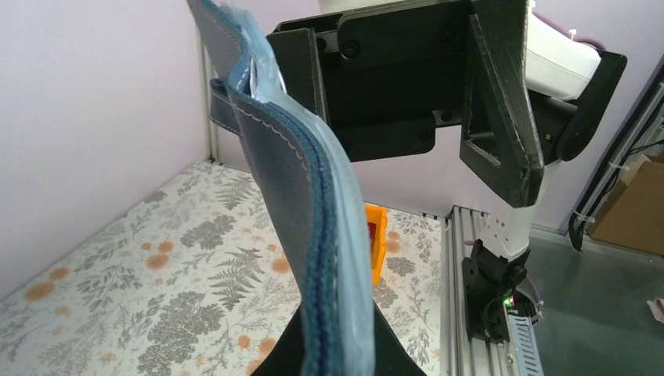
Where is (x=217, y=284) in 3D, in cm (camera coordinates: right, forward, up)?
(-21.4, 62.2, -18.0)

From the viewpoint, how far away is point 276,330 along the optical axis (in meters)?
0.558

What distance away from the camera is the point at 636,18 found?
2.081ft

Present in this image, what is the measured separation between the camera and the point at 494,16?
118mm

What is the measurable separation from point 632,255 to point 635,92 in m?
0.406

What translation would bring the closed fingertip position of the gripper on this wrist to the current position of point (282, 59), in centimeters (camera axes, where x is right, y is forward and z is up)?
(-2.1, 3.0, 8.2)

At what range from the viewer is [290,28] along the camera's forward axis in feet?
0.488

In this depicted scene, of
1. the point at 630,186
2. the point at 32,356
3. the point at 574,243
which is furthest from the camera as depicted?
the point at 574,243

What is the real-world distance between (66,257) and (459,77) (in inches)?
29.89

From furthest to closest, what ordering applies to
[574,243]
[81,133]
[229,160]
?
[229,160]
[574,243]
[81,133]

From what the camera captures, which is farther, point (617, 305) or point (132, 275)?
point (617, 305)

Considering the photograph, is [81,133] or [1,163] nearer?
[1,163]

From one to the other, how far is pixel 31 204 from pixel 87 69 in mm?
246

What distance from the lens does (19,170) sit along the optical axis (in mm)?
525

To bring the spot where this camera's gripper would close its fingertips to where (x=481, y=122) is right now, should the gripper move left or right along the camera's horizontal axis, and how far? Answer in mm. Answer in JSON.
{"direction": "right", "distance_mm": 60}

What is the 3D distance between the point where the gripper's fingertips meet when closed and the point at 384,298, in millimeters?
579

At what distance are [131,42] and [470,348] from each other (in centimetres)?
84.8

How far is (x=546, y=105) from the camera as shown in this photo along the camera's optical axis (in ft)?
1.319

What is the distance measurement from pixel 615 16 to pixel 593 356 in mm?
625

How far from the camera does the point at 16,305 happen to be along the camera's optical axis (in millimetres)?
540

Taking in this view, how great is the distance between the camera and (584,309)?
0.664m

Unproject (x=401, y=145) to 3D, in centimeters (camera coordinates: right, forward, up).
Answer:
(3.3, 16.6, 2.0)

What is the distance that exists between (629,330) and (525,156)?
0.794 meters

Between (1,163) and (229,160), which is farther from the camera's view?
(229,160)

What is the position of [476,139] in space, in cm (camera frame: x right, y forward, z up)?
(6.1, 14.3, 2.0)

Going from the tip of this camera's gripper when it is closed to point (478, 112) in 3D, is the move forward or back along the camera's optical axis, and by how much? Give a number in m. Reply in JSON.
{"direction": "forward", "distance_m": 0.043}

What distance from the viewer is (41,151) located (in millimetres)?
547
